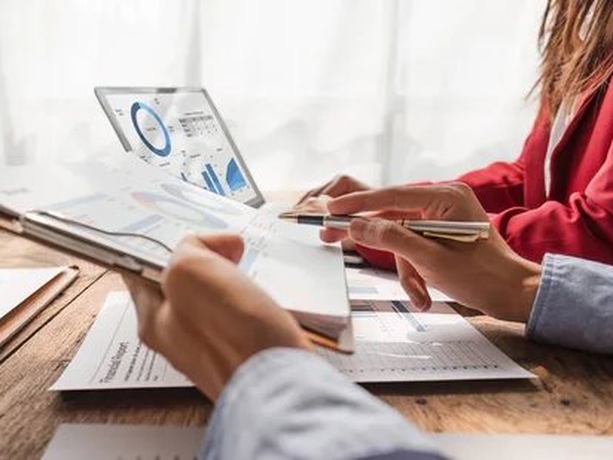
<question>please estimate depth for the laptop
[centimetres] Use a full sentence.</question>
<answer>Measured from the camera, the laptop is 94.4 centimeters away.</answer>
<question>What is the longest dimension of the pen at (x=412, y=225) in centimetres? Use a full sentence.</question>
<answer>Tip to tip, the pen at (x=412, y=225) measures about 15.5 centimeters.</answer>
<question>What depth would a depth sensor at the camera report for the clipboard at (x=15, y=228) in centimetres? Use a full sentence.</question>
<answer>The camera depth at the clipboard at (x=15, y=228) is 48.7 centimeters.</answer>
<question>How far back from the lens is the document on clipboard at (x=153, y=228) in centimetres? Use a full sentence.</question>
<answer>The camera depth at the document on clipboard at (x=153, y=228) is 52.4 centimeters.</answer>
